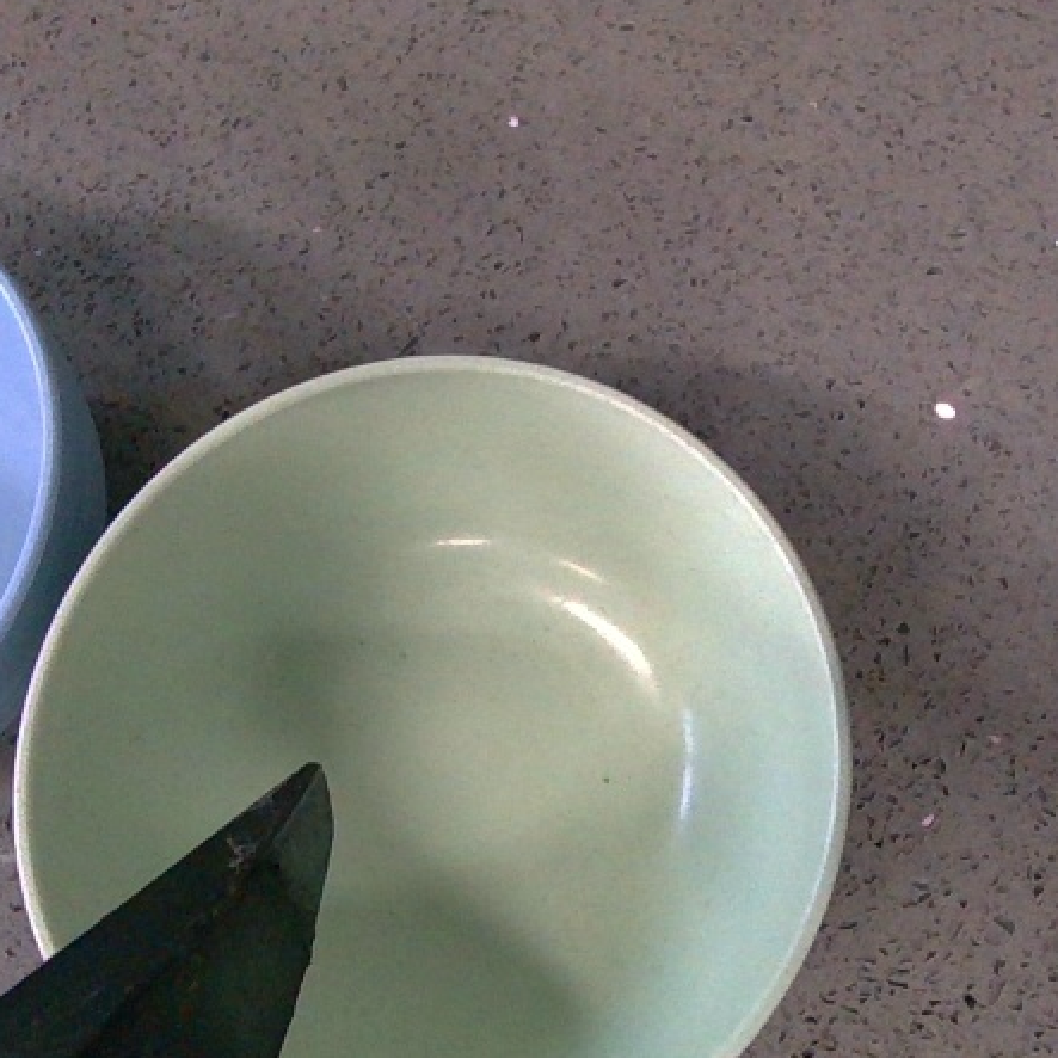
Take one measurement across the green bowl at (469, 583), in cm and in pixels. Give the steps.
Real size ≈ 13.1 cm
Edge pixels: (20, 748), (846, 748)
Size in pixels = 846 - 20 = 826 px
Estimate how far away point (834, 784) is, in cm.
14.7
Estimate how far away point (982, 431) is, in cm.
22.6
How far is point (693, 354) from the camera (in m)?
0.231
